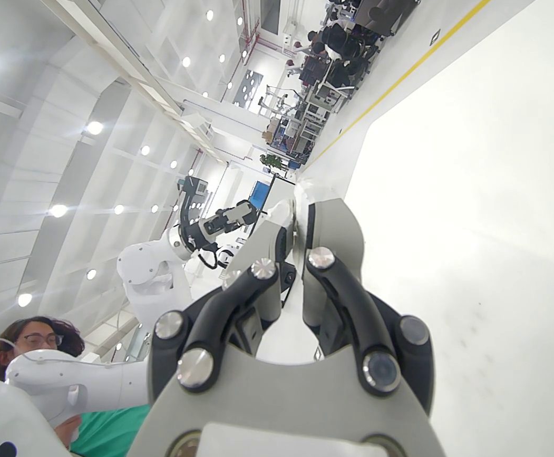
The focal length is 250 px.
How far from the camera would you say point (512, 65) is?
25.5 centimetres

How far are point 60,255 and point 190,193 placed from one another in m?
4.853

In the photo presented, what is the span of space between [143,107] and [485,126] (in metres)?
5.345

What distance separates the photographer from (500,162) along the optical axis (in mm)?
244

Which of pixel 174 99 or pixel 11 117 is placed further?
pixel 174 99

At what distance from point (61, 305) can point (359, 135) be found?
585.1 cm

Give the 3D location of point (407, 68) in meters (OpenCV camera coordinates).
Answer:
(1.409, -1.704, 2.457)

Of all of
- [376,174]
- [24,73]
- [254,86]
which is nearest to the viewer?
[376,174]

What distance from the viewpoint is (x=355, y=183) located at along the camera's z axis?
0.676 m

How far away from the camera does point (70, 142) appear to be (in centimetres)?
325.5

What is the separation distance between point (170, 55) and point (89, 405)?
527.3cm

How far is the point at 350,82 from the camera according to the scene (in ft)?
15.669

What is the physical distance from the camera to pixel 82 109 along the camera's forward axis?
317.3 cm

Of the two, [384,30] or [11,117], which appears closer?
[11,117]

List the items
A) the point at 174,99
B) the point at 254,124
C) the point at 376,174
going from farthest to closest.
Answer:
the point at 254,124 > the point at 174,99 > the point at 376,174

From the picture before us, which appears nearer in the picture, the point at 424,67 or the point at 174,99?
the point at 424,67

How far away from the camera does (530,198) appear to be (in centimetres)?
20.4

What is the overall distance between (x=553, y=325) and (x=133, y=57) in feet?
13.763

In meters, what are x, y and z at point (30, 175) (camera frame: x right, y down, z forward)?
(-3.046, -0.631, 2.939)

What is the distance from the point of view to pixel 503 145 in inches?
9.68

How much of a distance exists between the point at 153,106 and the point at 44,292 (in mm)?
3685

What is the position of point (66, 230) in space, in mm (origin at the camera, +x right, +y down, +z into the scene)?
(-3324, 38, 3933)

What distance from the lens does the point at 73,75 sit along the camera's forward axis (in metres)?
2.769
